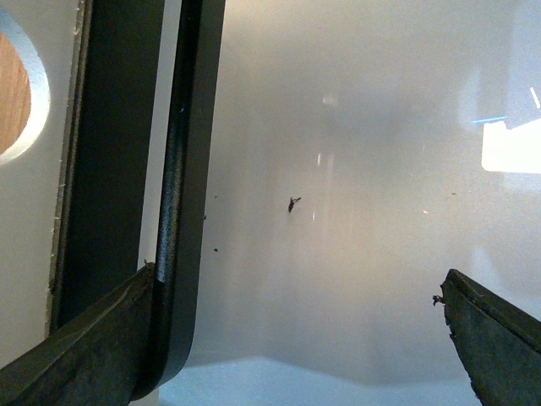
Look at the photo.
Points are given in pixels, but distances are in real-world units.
What distance separates point (391, 331) from point (510, 375)?
6.2 inches

What distance separates point (292, 122) from point (166, 313)?
8.1 inches

What distance separates point (80, 384) from point (40, 260)?
1.5 inches

checking depth order, point (40, 260) or point (292, 122) nearer the camera?
point (40, 260)

Please compare point (79, 200) and point (391, 331) and say which is nearer to the camera.
point (79, 200)

Depth to point (166, 313), please.
3.4 inches

